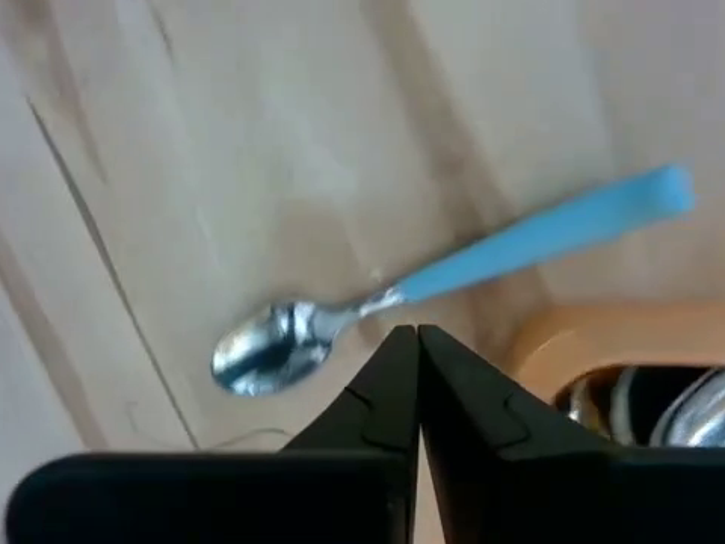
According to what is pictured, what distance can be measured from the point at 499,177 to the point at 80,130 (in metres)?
0.144

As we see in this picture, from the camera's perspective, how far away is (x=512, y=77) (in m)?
0.150

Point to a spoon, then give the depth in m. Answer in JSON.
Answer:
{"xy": [351, 310], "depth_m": 0.171}

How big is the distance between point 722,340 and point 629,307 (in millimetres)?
30

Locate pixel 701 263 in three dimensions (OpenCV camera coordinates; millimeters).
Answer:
(108, -3, 152)

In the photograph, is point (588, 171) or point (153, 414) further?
point (153, 414)

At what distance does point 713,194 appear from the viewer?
147mm

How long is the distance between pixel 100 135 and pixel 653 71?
181mm

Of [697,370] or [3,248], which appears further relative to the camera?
[3,248]

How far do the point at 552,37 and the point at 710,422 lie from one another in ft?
0.431

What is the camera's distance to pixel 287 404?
18.3 centimetres

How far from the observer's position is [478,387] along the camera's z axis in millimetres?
74

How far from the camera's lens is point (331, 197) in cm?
16.5

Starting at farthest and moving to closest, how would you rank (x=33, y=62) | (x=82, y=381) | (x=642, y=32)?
1. (x=82, y=381)
2. (x=33, y=62)
3. (x=642, y=32)

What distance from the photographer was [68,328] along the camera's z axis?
0.190 m

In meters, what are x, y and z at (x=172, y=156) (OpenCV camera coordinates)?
(-0.065, -0.040, 0.170)

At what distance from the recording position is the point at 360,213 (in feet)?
0.541

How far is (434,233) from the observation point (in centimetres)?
16.3
